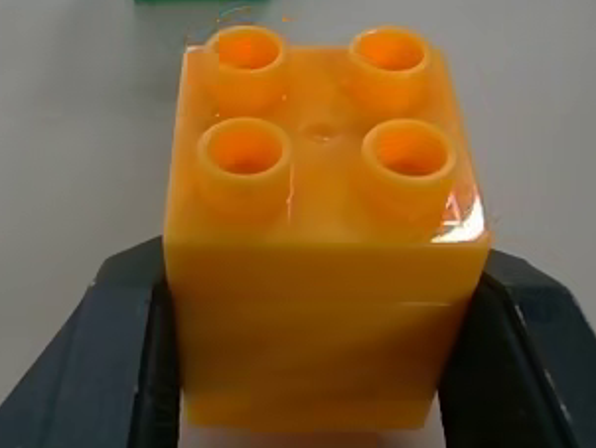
[INFO] the orange-yellow cube @ (328,233) camera distance: 0.08 meters
